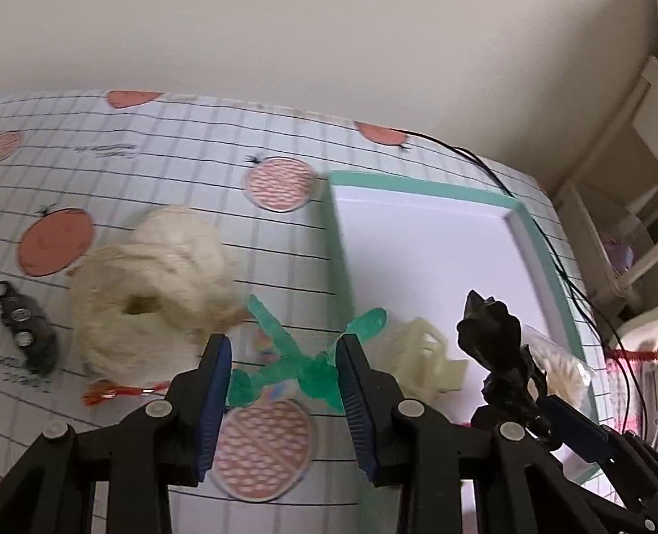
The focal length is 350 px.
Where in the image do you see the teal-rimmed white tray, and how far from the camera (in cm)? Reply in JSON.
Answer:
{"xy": [430, 190], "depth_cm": 31.5}

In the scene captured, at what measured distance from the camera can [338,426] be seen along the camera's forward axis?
20.4 cm

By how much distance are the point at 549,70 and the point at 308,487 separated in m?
0.52

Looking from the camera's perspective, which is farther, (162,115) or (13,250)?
(162,115)

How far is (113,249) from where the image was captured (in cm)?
16.5

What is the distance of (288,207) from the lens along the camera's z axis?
0.28 m

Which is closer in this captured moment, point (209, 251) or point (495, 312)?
point (495, 312)

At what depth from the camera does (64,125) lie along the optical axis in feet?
0.88

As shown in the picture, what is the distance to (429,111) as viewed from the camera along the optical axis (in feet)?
1.36

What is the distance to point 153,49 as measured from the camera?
0.32 metres

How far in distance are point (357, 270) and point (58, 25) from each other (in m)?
0.46

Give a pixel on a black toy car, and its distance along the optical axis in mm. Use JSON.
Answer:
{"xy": [23, 327], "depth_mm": 143}

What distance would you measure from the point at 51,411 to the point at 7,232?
0.16 metres

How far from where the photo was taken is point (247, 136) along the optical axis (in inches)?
12.63

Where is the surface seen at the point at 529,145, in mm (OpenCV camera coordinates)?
(314, -178, 447)

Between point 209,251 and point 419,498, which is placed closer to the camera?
point 419,498

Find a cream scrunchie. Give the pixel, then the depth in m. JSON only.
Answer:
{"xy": [152, 295], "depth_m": 0.170}

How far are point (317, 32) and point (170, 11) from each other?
0.559 ft

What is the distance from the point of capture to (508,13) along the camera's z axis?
0.29 m

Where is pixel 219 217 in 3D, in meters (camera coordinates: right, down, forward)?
(-0.085, -0.039, 0.261)
